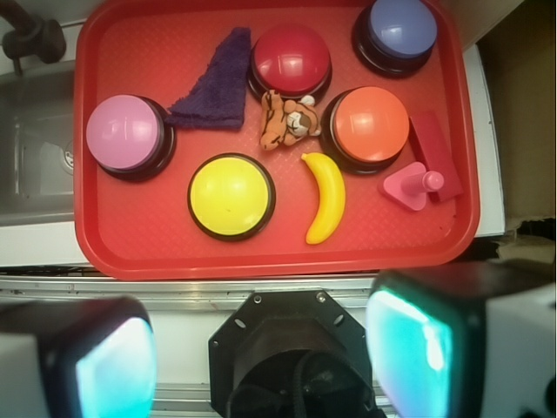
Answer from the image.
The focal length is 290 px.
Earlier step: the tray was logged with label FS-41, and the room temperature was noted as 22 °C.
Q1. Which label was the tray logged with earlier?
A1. FS-41

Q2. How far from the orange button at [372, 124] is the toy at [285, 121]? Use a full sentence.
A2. The distance of the toy at [285, 121] from the orange button at [372, 124] is about 7.9 centimetres.

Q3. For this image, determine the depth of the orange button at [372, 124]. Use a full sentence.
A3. In camera coordinates, the orange button at [372, 124] has a depth of 25.9 centimetres.

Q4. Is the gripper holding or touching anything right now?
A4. No, nothing

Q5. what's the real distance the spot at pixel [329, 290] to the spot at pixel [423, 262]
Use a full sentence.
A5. The estimated distance from the spot at pixel [423, 262] to the spot at pixel [329, 290] is 9.7 centimetres.

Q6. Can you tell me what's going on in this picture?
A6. A robot gripper is positioned beside a tray of colorful round buttons, a few small toys and a dark cloth, next to a sink.

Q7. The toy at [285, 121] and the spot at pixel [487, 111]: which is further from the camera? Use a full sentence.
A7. Of the pair the toy at [285, 121] and the spot at pixel [487, 111], the one farther out is the spot at pixel [487, 111].

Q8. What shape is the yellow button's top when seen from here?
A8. It looks round.

